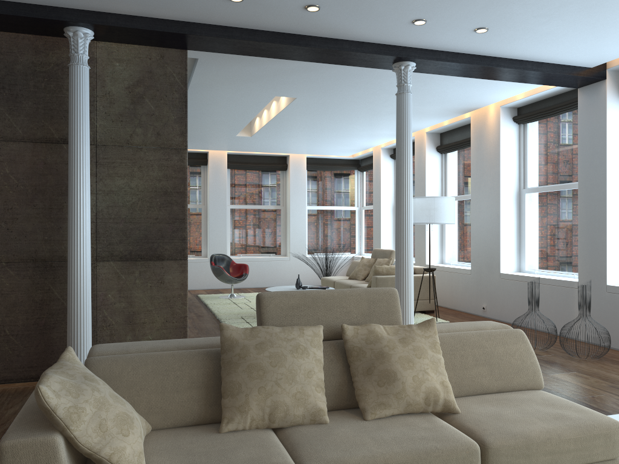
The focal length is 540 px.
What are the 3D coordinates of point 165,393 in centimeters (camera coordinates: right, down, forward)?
(-64, 72, 238)

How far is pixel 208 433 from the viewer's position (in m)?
2.28

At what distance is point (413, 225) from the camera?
1054cm

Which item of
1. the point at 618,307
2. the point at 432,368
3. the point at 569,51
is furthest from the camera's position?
the point at 618,307

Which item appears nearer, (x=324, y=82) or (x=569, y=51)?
(x=569, y=51)

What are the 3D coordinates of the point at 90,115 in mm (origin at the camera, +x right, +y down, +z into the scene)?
(-1883, -1008, 4620)

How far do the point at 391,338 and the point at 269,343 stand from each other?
0.63 meters

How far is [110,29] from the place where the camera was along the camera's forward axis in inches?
171

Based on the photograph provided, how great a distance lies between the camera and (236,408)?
7.61 ft

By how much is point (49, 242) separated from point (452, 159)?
6.82m

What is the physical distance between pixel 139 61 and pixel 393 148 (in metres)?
7.29

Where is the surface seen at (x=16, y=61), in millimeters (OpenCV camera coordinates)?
(-2430, -1417, 4447)

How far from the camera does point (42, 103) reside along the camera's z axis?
451cm

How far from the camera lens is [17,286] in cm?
445

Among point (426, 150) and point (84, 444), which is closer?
point (84, 444)

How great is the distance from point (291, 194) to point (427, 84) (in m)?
6.17

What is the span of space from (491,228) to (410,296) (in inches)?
119

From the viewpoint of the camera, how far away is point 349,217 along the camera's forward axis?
13.0 metres

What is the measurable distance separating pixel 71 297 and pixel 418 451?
3201mm

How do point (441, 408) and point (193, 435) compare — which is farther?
point (441, 408)

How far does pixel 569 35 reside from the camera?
15.7 feet

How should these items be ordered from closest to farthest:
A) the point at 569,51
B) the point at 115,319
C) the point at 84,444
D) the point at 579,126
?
the point at 84,444 → the point at 115,319 → the point at 569,51 → the point at 579,126

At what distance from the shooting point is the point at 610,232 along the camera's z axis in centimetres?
579
